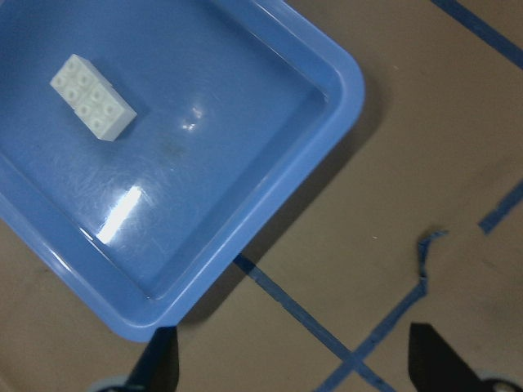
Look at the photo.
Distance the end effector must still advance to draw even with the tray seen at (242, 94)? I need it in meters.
About 0.149m.
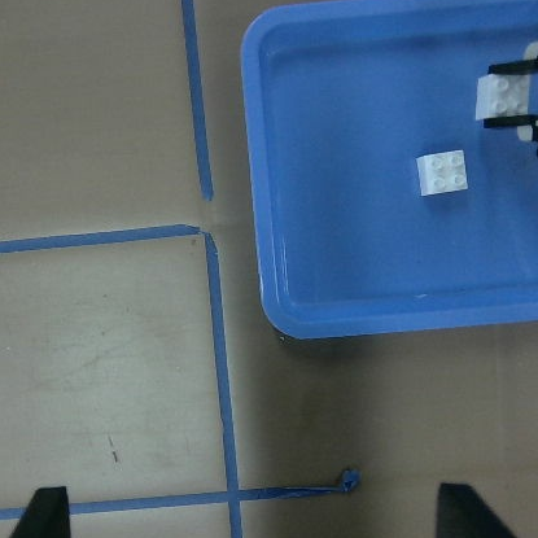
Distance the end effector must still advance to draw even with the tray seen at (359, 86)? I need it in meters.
About 0.367m.
